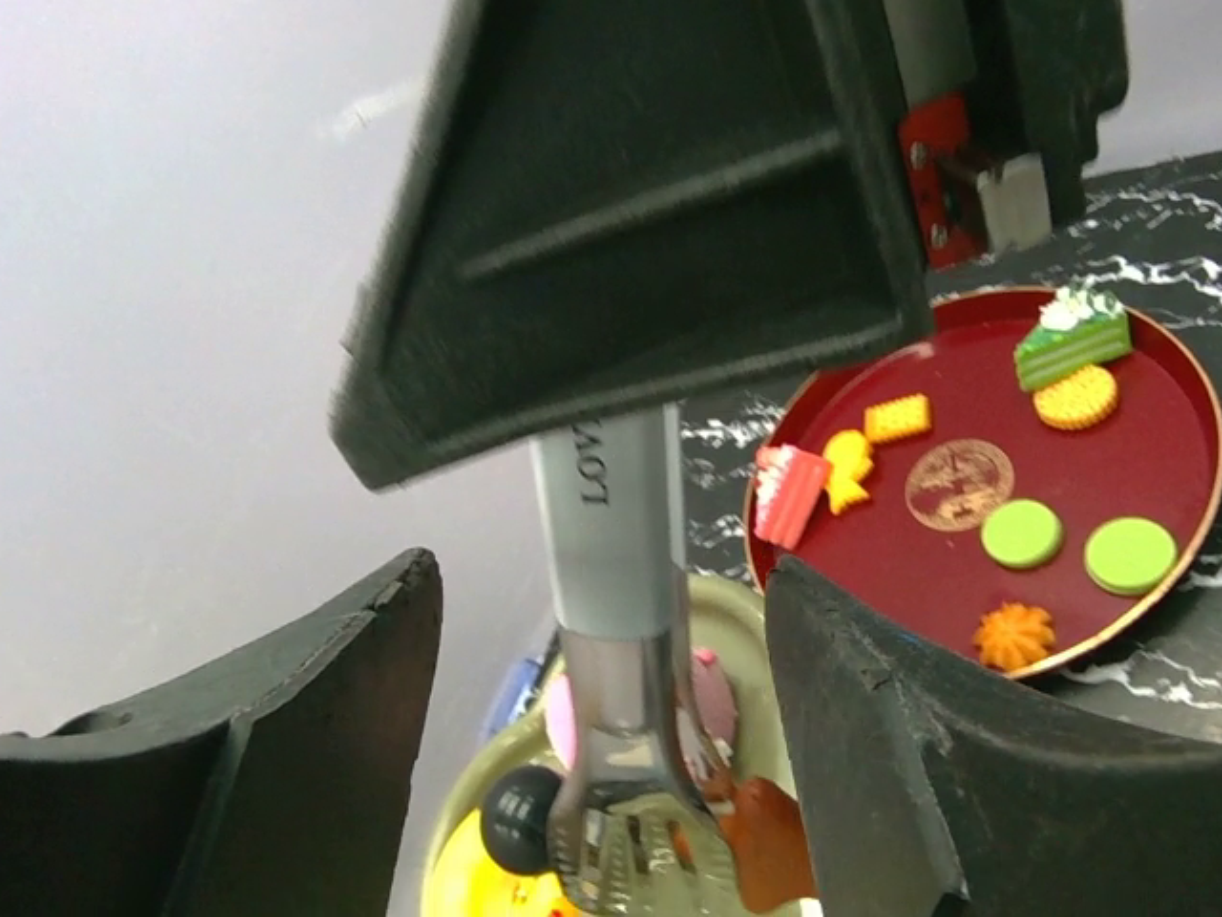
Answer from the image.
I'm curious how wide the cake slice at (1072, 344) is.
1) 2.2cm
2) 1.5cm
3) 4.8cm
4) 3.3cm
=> 3
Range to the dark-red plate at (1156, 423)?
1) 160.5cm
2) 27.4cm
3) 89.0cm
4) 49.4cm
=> 4
